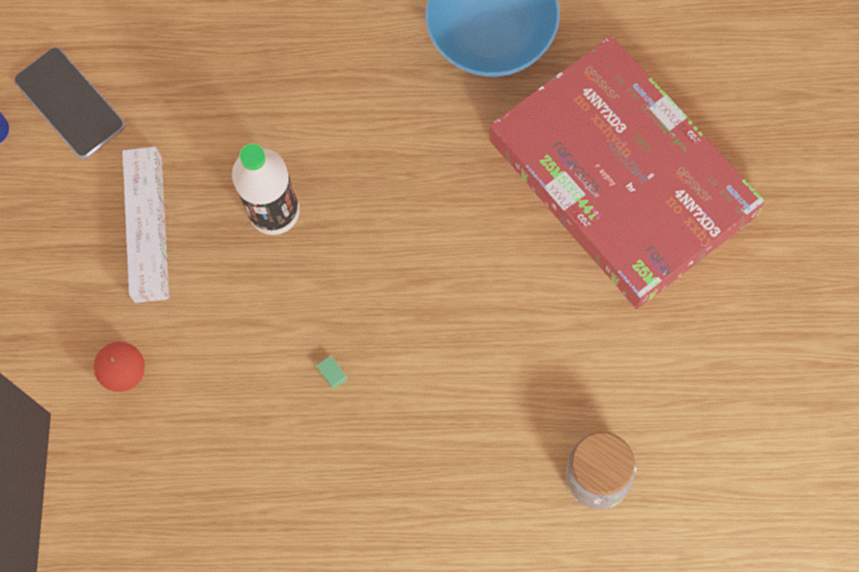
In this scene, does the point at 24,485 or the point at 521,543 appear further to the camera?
the point at 521,543

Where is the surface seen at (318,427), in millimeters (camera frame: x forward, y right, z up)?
(1900, -138, -177)

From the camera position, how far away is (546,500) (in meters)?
1.860

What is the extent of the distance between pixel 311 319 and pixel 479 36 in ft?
1.477

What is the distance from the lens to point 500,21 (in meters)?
2.056

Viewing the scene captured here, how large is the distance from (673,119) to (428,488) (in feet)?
1.850

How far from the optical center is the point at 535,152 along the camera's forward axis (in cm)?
194.2

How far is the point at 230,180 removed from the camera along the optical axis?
200.6 centimetres

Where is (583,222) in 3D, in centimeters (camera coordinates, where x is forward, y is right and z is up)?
(191.0, 19.4, 7.9)

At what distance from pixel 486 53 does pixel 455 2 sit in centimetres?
8.1

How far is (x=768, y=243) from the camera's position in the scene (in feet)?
6.394

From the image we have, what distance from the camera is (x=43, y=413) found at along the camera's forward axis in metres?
1.741

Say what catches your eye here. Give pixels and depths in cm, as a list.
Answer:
- box (625, 171): 192.9 cm
- block (331, 372): 190.5 cm

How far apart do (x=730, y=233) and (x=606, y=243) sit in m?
0.165

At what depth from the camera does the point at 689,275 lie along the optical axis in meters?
1.940

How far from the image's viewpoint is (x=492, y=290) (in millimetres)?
1945

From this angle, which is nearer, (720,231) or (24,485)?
(24,485)
